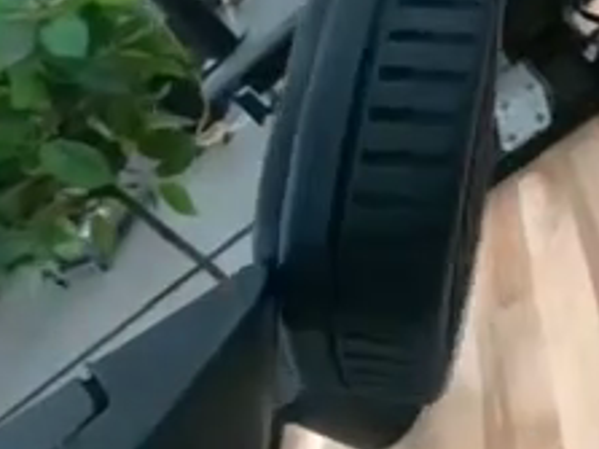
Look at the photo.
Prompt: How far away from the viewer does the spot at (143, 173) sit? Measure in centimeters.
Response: 56.5 cm

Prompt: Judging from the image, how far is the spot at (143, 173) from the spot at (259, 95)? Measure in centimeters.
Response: 59.3 cm

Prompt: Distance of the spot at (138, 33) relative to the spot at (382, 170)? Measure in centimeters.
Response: 46.8 cm

